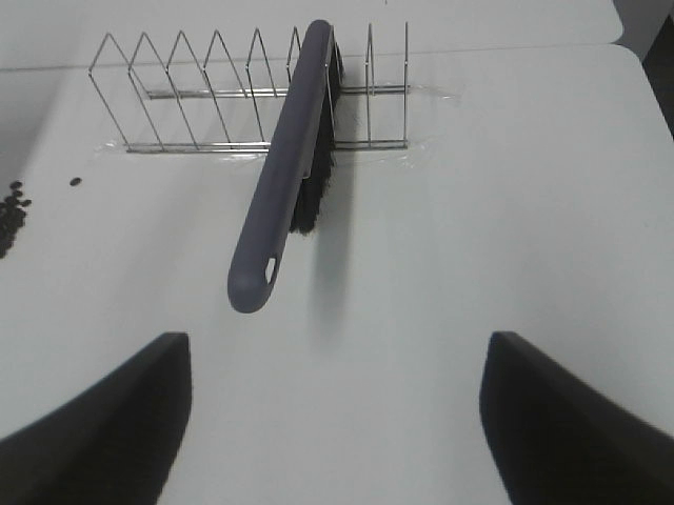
camera distance point (315, 335) minus the black-bristled brush at pixel (289, 179) ... 0.072 m.
far object point (99, 254) vs point (232, 279) ... Point (99, 254).
camera range to point (233, 103) ... 0.591 m.
camera-nearest of point (34, 341) and point (256, 79) ... Point (34, 341).
point (276, 205) camera distance ... 0.351 m.
point (315, 335) ↔ the black-bristled brush at pixel (289, 179) distance ... 0.143 m.
range point (34, 341) to point (233, 103) ... 0.309 m.
